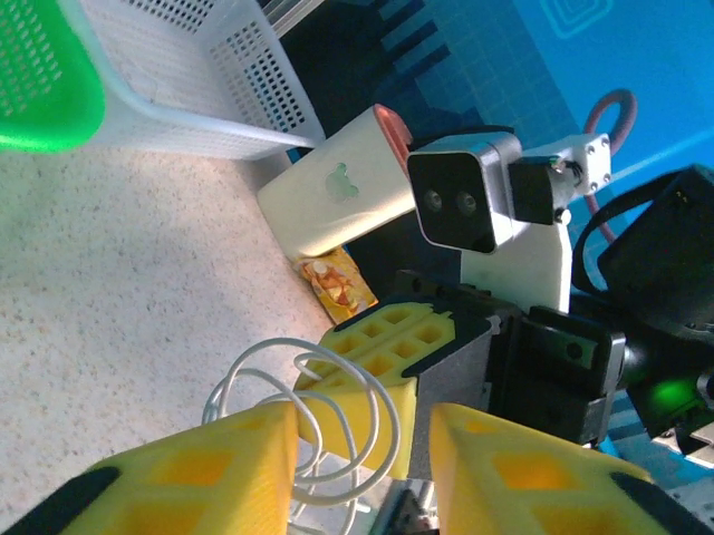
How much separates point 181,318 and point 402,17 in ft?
1.901

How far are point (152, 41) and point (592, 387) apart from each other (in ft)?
1.975

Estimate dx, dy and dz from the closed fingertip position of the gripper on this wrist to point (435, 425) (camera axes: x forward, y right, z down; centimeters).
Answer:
(-0.1, 1.5, -0.1)

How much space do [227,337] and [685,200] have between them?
0.382 m

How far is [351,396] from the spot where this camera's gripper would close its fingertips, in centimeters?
4.1

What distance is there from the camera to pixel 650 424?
22.5 centimetres

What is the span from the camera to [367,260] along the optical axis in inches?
30.68

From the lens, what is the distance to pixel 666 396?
0.221 meters

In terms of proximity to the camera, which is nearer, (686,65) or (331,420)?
(331,420)

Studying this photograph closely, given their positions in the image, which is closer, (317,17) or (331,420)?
(331,420)

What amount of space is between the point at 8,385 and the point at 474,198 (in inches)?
11.56

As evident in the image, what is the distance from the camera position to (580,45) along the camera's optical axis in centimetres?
60.3

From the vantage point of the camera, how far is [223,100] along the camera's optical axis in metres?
0.615

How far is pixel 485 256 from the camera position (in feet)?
0.619

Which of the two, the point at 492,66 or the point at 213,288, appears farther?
the point at 492,66

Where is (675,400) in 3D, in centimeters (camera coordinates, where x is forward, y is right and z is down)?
(21.8, 16.2, 6.8)

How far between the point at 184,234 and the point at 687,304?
0.415 metres

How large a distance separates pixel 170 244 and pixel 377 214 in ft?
0.787

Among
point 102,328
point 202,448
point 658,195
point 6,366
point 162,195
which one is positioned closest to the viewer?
point 202,448

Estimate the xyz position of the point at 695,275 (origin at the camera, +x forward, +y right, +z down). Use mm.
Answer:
(176, 139, 4)

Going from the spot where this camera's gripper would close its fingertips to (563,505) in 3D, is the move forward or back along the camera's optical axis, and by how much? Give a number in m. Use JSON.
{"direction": "back", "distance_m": 0.036}

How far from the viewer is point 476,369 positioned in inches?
5.88

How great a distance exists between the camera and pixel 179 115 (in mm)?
346

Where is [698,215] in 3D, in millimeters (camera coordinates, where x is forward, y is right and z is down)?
(175, 139, -21)

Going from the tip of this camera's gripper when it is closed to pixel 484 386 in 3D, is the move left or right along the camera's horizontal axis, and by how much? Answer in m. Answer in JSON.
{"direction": "right", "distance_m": 0.046}

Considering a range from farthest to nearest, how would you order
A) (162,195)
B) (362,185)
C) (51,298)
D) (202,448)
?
(362,185) → (162,195) → (51,298) → (202,448)

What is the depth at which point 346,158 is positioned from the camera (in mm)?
527
